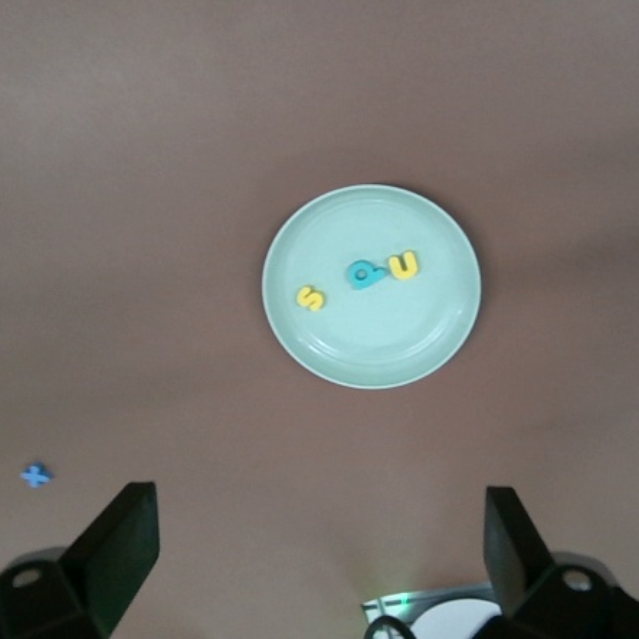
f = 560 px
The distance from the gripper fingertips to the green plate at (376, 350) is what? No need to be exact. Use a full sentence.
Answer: Measured from the fingertips, the green plate is 15 inches away.
